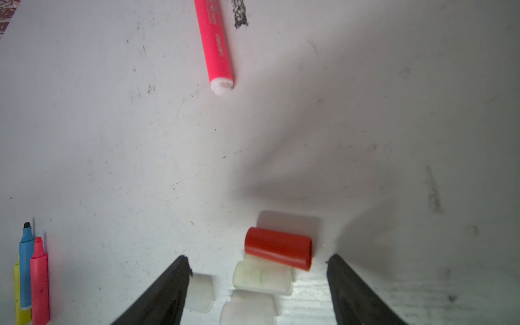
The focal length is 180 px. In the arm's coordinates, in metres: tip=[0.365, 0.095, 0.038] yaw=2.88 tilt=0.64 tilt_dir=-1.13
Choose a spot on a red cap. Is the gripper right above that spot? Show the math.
Red cap: pixel (278, 247)
Spot straight below the gripper: (267, 252)
Offset right in the picture ≈ 0.007 m
Offset up in the picture ≈ 0.004 m
Picture right, in the arm's axes = (cos(yaw), sin(yaw)) = (cos(2.88), sin(2.88)) = (-0.966, 0.259)
Picture up, in the arm's axes = (-sin(yaw), cos(yaw)) = (-0.259, -0.966)
Move = offset right * picture right + offset up * picture up = 0.007 * (-0.966, 0.259) + 0.004 * (-0.259, -0.966) = (-0.008, -0.002) m
Target = tip + move = (0.365, 0.095) + (-0.008, -0.002) = (0.357, 0.093) m
Length of the move = sqrt((-0.008)^2 + (-0.002)^2) = 0.008 m
Lined up (within 0.02 m)? 0.008 < 0.02, so yes
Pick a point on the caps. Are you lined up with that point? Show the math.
Caps: pixel (261, 278)
Spot straight below the gripper: (267, 252)
Offset right in the picture ≈ -0.009 m
Offset up in the picture ≈ -0.024 m
Picture right, in the arm's axes = (cos(yaw), sin(yaw)) = (cos(2.88), sin(2.88)) = (-0.966, 0.259)
Picture up, in the arm's axes = (-sin(yaw), cos(yaw)) = (-0.259, -0.966)
Move = offset right * picture right + offset up * picture up = -0.009 * (-0.966, 0.259) + (-0.024) * (-0.259, -0.966) = (0.015, 0.021) m
Target = tip + move = (0.365, 0.095) + (0.015, 0.021) = (0.380, 0.116) m
Length of the move = sqrt(0.015^2 + 0.021^2) = 0.026 m
Lined up (within 0.02 m)? 0.026 >= 0.02, so no
